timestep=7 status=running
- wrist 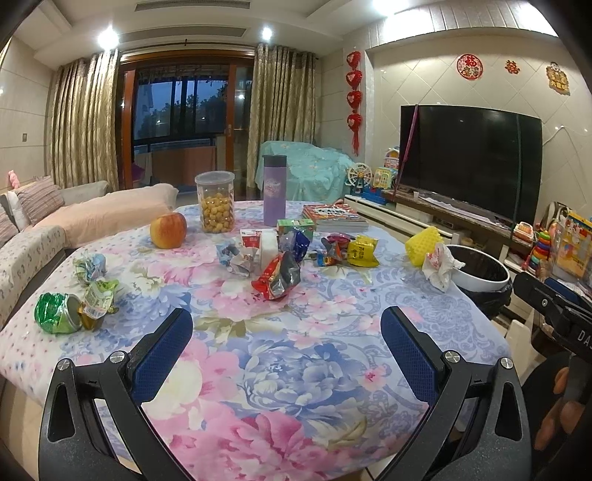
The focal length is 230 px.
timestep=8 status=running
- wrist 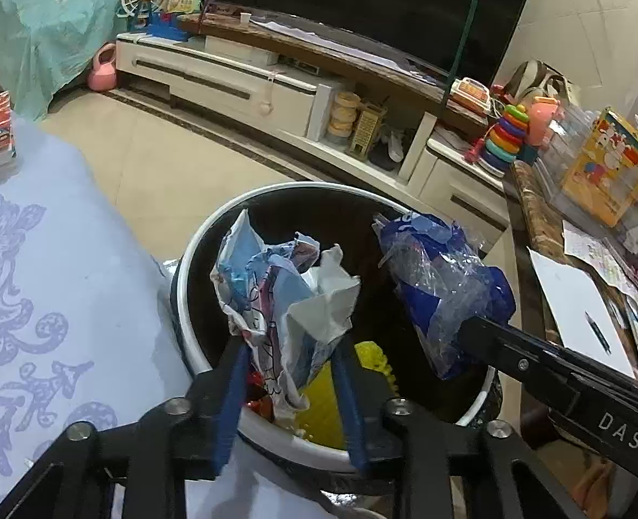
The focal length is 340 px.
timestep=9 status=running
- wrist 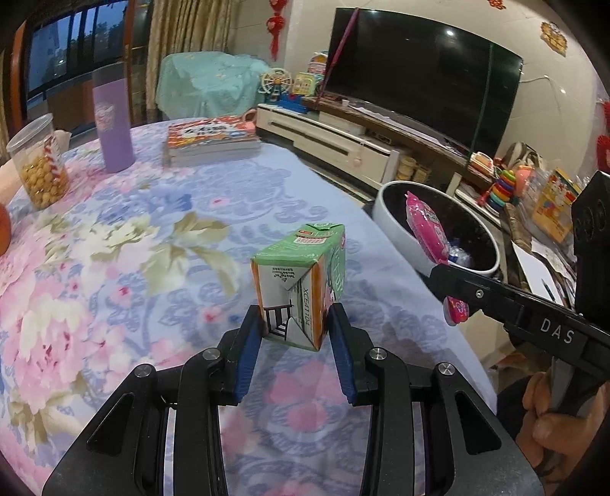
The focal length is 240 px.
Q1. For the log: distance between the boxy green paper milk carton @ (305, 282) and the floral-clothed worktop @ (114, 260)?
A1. 197 millimetres.

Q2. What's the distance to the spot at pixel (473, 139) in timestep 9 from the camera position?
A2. 798 millimetres.

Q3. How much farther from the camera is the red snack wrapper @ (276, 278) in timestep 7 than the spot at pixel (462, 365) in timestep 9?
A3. 148 millimetres.

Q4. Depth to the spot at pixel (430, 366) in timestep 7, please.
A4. 60 millimetres.

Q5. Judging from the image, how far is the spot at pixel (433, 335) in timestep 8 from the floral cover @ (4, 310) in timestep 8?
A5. 240 millimetres.

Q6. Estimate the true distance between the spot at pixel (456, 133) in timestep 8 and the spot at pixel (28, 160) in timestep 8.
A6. 1116 millimetres.

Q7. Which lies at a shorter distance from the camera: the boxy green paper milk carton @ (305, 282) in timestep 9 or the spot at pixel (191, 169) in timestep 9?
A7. The boxy green paper milk carton @ (305, 282) in timestep 9.

